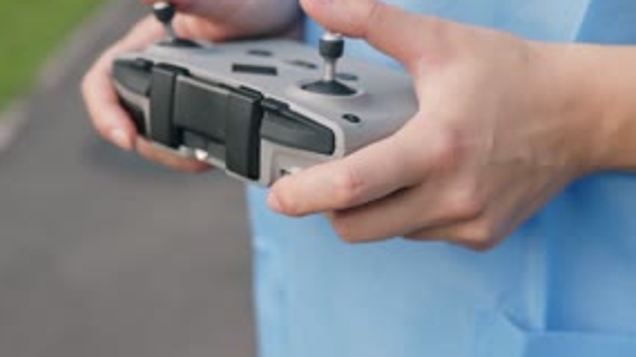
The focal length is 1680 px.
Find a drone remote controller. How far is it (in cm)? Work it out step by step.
Pixel: (259, 101)
Edge pixels: (117, 90), (413, 112)
Size in the image = √((413 - 117)² + (112 - 90)²) = 297 px
Actual size ≈ 13.0 cm
Depth = focal length × actual size / size in the image = 1680 × 13.0 / 297 = 73.5 cm
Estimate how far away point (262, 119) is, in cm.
71.6
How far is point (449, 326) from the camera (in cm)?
78.2
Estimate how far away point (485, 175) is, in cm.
69.3
